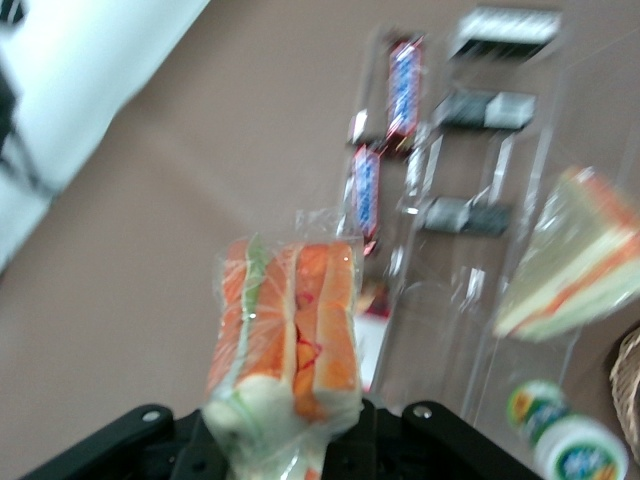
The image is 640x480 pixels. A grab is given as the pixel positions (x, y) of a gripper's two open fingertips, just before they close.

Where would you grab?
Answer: [[473, 142], [480, 90]]

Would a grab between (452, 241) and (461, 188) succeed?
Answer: Yes

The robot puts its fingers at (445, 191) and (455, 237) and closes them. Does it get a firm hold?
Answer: Yes

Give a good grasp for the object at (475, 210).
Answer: [[456, 240], [464, 190]]

